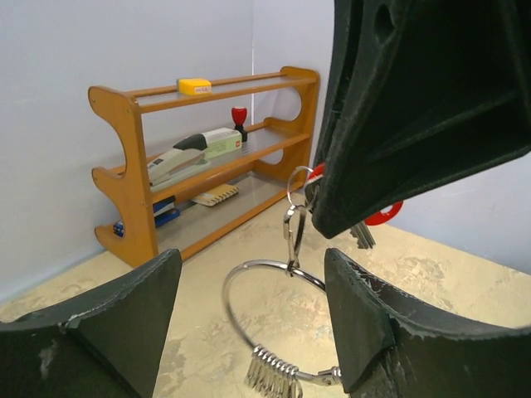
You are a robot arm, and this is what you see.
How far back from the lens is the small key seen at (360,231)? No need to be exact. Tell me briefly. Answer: I'd say 6 inches.
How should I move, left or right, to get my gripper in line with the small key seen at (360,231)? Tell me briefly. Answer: From what I can see, right.
